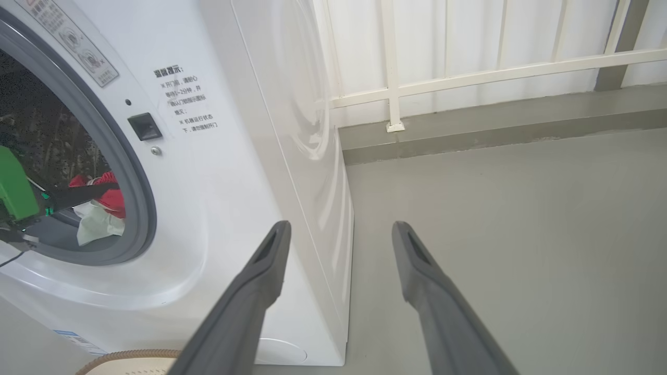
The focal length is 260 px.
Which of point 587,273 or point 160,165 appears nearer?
point 160,165

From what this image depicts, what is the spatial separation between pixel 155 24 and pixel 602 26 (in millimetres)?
1216

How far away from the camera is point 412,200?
0.76 m

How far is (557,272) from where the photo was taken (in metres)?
0.49

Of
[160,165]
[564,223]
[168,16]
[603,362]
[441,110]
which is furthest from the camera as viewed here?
[441,110]

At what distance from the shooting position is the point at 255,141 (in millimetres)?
199

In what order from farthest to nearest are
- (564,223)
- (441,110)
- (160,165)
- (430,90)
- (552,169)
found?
(441,110)
(430,90)
(552,169)
(564,223)
(160,165)

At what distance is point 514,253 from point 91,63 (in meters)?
0.72

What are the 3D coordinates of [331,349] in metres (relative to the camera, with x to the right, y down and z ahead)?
(-0.003, 0.233, 0.359)

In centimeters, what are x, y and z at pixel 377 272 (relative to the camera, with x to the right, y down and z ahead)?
(9.9, 19.7, 58.4)

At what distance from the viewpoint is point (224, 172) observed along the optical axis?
0.675 feet

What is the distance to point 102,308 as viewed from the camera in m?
0.37

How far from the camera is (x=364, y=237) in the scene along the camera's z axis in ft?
2.24

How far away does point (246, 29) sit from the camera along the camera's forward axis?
0.636 ft

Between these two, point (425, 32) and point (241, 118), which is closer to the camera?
point (241, 118)

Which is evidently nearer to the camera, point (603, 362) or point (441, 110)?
point (603, 362)

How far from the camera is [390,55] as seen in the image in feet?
2.75

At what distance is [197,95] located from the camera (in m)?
0.17

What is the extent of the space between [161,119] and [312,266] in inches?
8.47

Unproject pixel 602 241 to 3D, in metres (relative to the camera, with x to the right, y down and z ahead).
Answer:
(0.572, 0.117, 0.517)

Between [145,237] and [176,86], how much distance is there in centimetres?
20.8

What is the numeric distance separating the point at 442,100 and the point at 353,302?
829 millimetres

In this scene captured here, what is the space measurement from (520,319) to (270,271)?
54.4 centimetres
